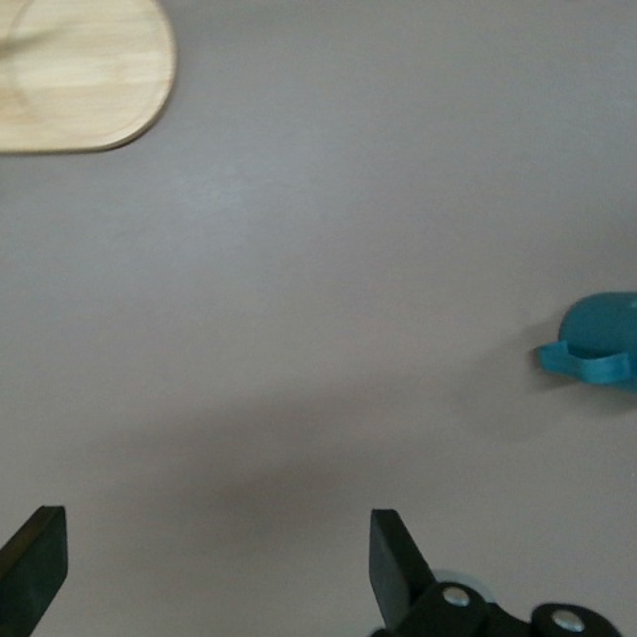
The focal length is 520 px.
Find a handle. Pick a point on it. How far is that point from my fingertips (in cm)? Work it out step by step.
Where the fingertips would meet: pixel (220, 518), depth ~ 16.4 cm
Handle: pixel (607, 370), depth ~ 34.3 cm
Ahead = object depth - fingertip depth = 34.3 - 16.4 = 17.9 cm
Right of the fingertips ~ 24.9 cm
Down from the fingertips ~ -3.1 cm
Distance = sqrt(ahead**2 + right**2 + down**2) = sqrt(17.9**2 + 24.9**2 + (-3.1)**2) = 30.8 cm
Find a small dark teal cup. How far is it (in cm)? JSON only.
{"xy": [615, 337], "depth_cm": 35.4}
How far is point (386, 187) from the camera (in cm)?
41.4
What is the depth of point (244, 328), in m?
0.420
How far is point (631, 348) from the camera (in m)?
0.339
